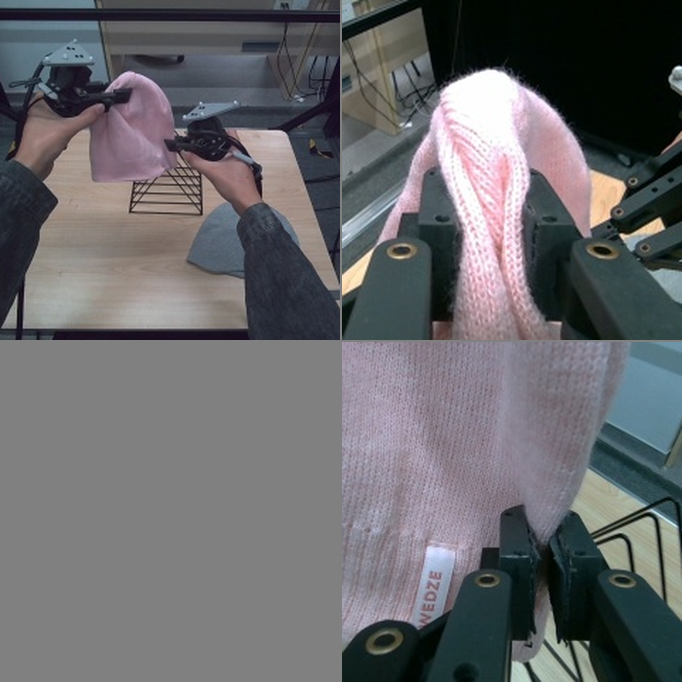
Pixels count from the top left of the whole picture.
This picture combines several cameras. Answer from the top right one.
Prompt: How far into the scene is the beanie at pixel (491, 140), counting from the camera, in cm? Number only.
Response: 10

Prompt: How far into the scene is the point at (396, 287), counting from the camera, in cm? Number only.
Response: 6

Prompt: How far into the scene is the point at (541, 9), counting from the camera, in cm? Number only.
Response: 140

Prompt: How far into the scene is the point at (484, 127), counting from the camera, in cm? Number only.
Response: 10

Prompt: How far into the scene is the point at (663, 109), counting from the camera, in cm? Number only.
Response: 139

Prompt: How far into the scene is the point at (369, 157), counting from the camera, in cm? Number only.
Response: 161

